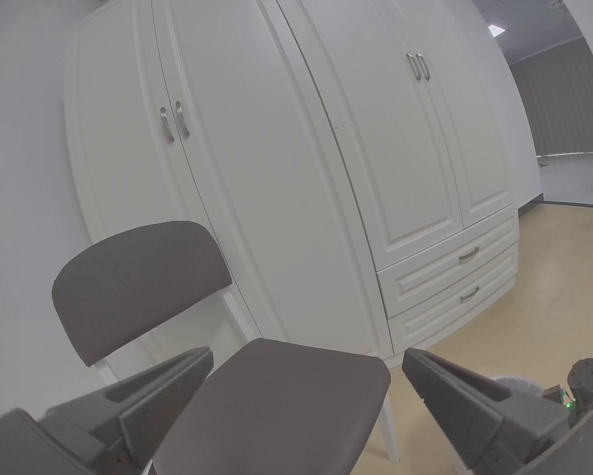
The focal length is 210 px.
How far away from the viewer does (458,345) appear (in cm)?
65.1

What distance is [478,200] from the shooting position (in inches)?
25.41

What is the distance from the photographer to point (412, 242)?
62.3cm

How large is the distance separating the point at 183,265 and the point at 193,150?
0.991 ft

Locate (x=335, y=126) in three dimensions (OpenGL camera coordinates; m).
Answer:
(0.105, 0.310, -0.547)

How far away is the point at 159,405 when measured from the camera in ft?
0.168

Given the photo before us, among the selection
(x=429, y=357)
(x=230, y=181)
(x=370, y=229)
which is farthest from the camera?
(x=370, y=229)

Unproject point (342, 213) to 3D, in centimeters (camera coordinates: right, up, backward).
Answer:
(12.9, 6.9, -58.4)

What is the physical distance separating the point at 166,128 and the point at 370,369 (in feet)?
2.368

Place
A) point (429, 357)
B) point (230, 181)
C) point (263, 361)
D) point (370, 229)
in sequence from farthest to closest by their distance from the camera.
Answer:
point (370, 229)
point (230, 181)
point (263, 361)
point (429, 357)

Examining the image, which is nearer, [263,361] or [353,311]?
[263,361]

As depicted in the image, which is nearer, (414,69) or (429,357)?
(429,357)

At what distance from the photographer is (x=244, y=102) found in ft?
1.672

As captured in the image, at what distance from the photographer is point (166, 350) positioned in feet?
1.866

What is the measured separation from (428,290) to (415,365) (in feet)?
2.379

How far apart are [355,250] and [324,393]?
40.3 centimetres

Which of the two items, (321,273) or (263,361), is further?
(321,273)

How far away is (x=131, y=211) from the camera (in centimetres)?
51.1

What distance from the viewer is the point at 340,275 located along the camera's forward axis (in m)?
0.609

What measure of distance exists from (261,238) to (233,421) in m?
0.423

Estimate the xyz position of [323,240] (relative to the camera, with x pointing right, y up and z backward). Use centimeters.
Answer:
(7.5, -0.7, -58.8)

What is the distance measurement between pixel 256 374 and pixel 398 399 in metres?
0.553

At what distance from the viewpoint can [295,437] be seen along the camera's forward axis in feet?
0.718
